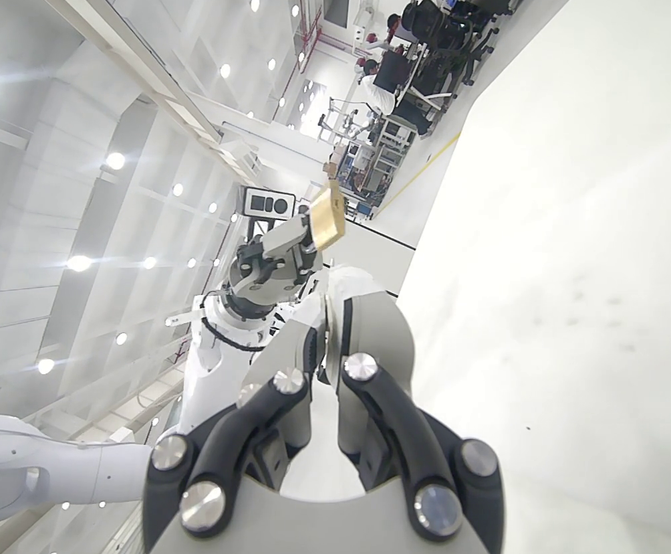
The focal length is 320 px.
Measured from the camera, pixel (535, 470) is 7.5 inches away.
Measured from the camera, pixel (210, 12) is 155.4 inches away.
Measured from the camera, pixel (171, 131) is 165.6 inches away.
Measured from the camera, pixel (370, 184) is 236.2 inches away.
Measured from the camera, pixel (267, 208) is 14.9 inches away.
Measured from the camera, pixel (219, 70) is 180.2 inches away.
